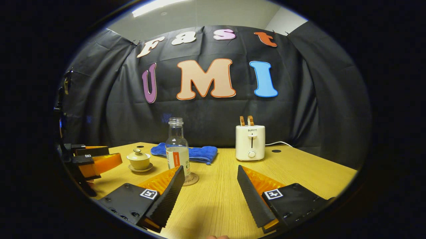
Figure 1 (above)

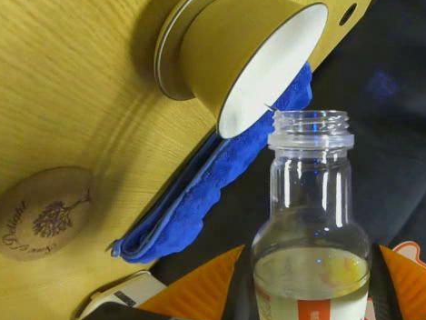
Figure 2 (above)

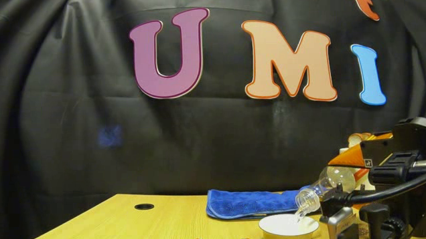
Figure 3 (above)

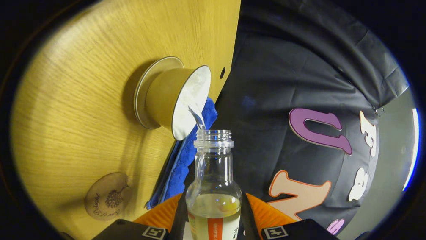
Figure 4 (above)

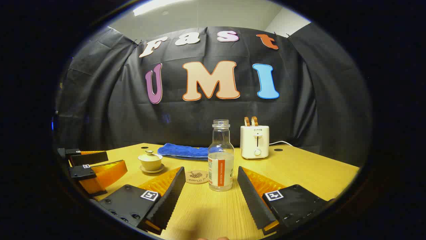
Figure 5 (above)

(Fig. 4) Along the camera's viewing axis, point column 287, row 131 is 518 mm out.
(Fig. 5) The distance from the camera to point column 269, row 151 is 525 mm.
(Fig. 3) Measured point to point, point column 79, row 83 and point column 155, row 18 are 350 mm apart.
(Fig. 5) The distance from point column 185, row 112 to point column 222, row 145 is 519 mm.
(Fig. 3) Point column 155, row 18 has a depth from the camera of 644 mm.
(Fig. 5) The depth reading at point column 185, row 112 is 683 mm.
